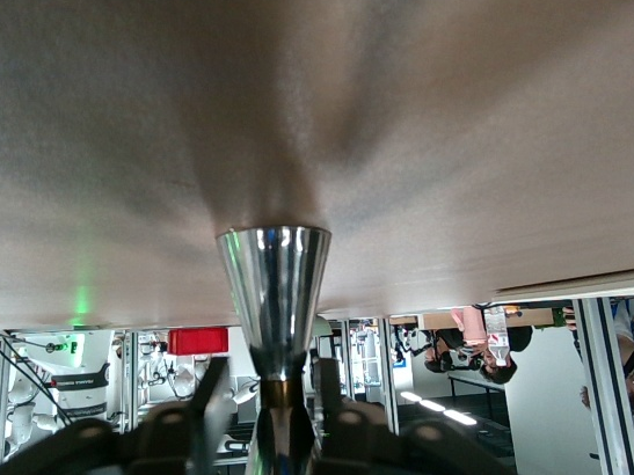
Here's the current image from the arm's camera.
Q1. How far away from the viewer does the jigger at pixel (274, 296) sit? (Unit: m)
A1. 0.139

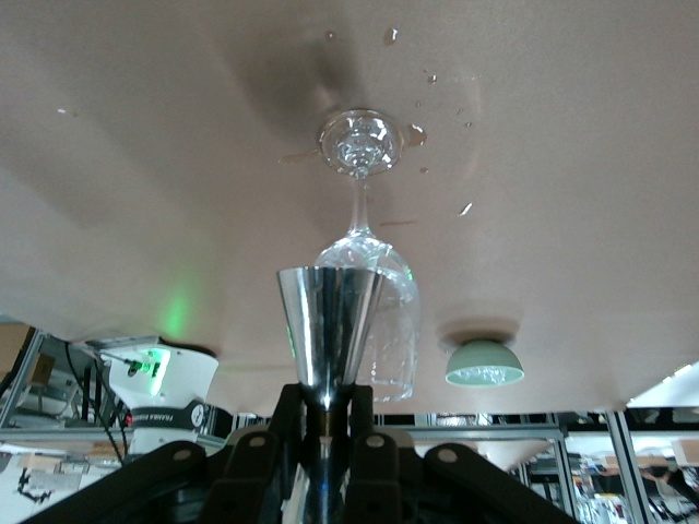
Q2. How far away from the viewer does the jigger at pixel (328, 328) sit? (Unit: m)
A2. 0.142

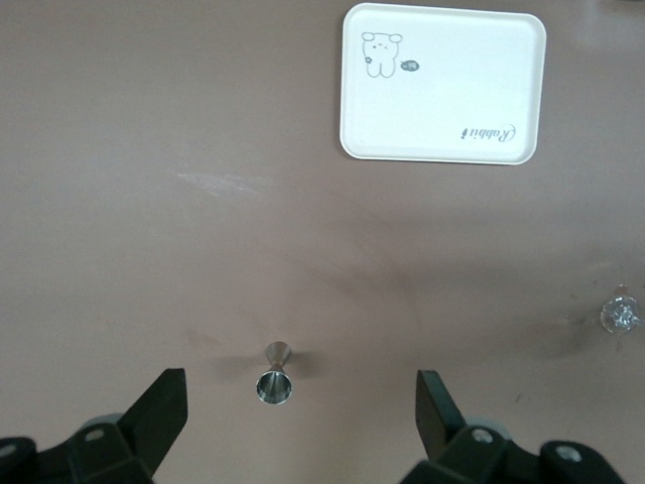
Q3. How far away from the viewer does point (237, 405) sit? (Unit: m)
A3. 0.636

